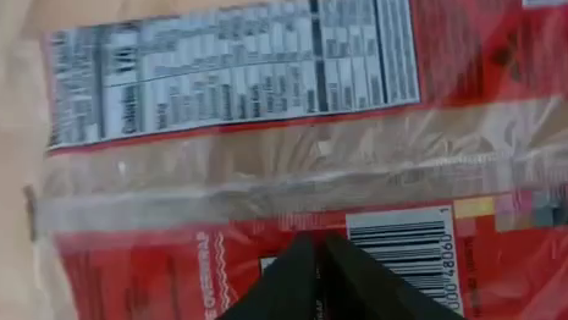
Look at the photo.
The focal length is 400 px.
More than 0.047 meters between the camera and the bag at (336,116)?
yes

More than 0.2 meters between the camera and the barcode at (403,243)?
no

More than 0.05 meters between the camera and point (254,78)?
yes

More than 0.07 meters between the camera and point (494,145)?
yes

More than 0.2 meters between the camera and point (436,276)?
no

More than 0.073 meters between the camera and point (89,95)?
yes

